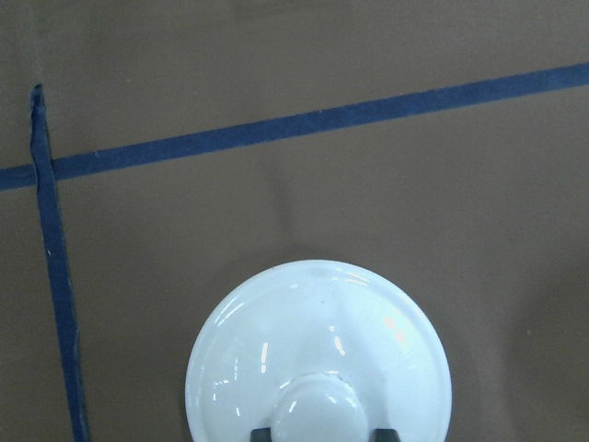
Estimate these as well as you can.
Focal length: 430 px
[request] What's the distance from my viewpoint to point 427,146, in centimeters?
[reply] About 19.0 cm.
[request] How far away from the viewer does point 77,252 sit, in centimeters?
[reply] About 19.1 cm.
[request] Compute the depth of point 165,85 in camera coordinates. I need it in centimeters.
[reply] About 19.3 cm.
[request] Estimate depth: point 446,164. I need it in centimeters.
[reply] About 18.9 cm.
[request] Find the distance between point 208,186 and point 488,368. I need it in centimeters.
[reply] About 14.6 cm.
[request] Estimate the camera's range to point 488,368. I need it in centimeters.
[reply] About 18.6 cm.
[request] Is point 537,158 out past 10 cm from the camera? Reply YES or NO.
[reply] YES.
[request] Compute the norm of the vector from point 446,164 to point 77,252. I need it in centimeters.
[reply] About 16.9 cm.
